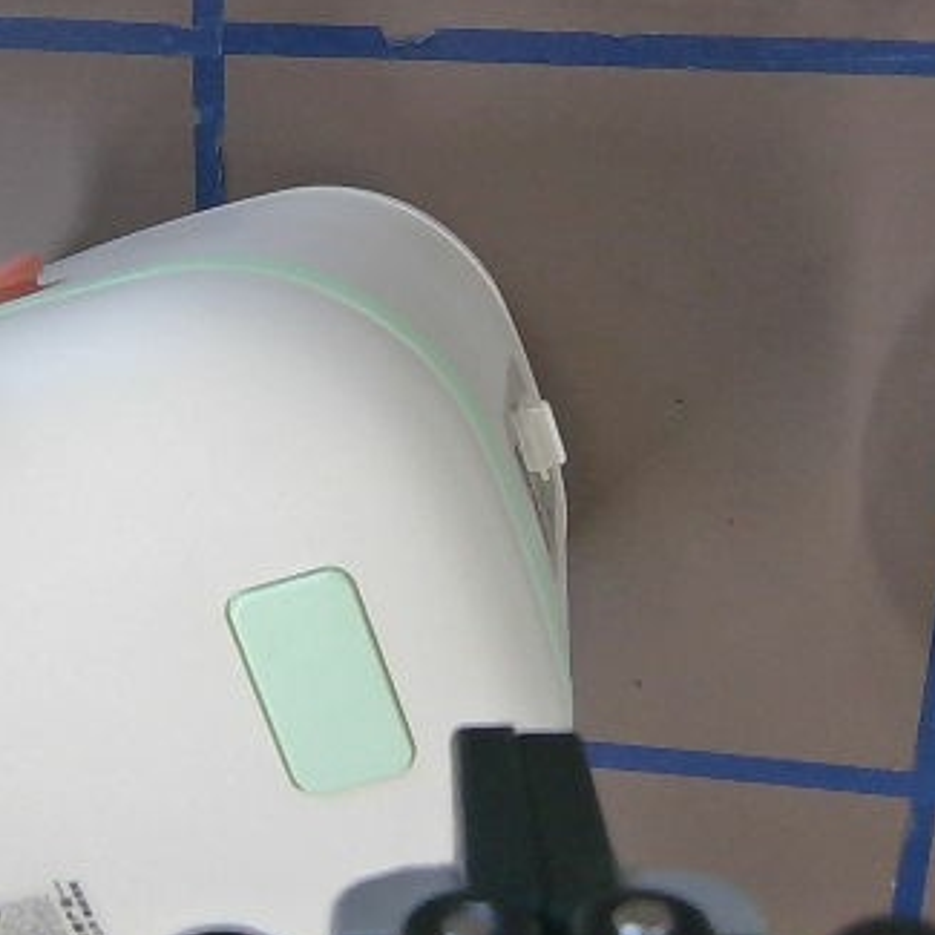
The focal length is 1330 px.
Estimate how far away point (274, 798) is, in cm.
26.2
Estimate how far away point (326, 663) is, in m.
0.254
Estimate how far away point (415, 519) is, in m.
0.253
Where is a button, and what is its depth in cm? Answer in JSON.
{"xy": [317, 674], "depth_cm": 25.4}
